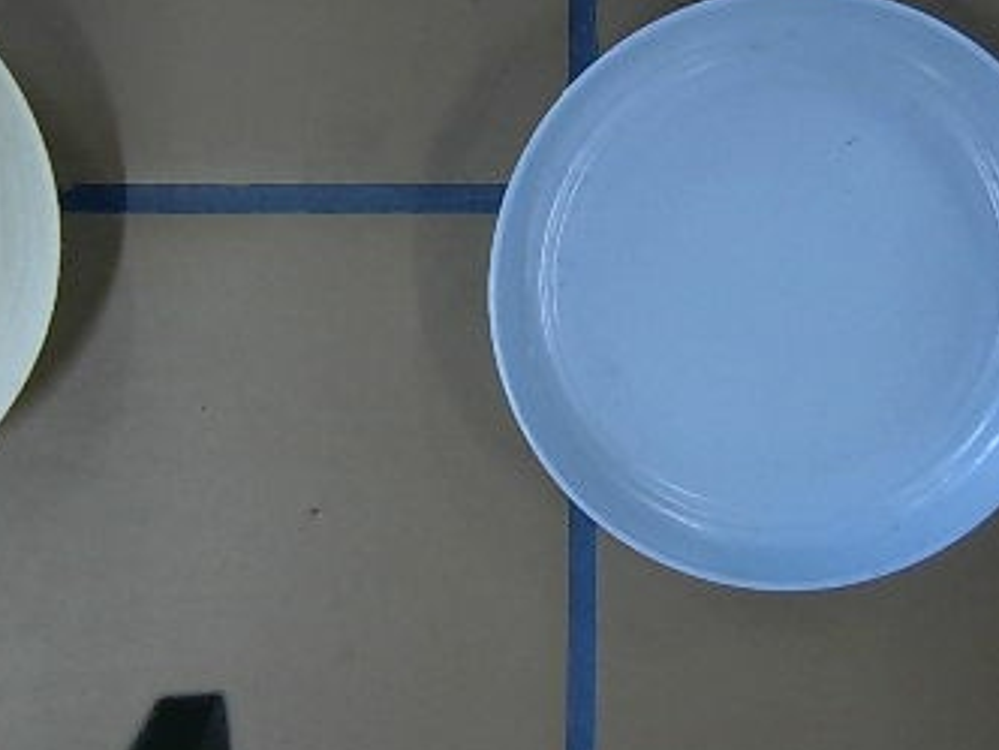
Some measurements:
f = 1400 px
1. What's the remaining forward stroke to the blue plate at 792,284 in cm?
32.6 cm
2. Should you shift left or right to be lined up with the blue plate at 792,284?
Right
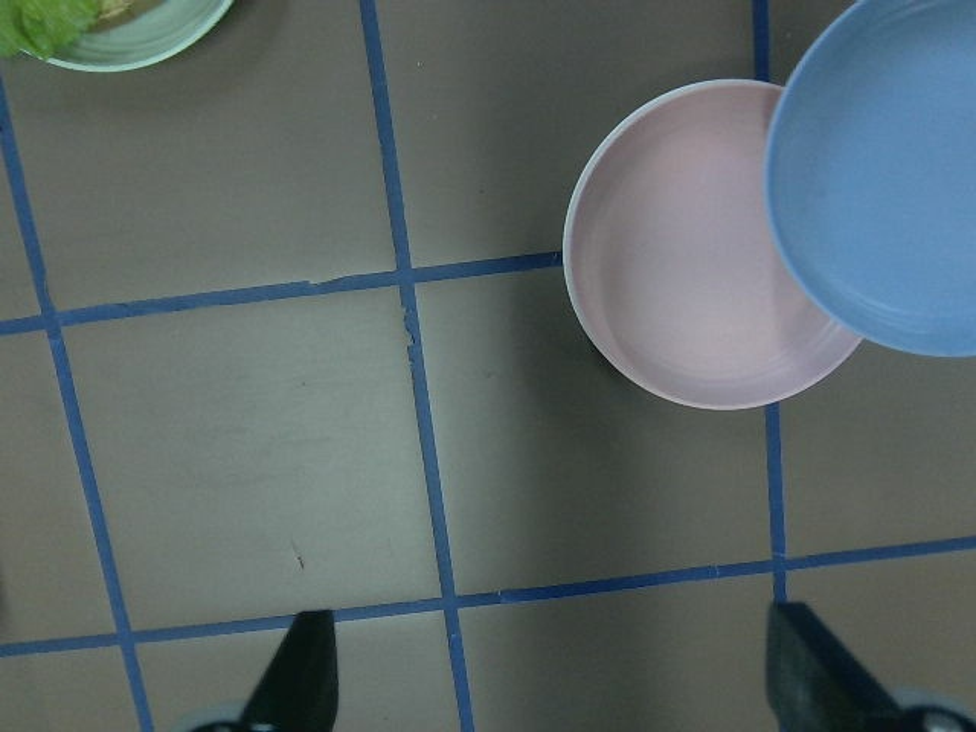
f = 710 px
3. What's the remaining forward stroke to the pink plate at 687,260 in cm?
32.2 cm
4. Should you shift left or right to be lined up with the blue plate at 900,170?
Right
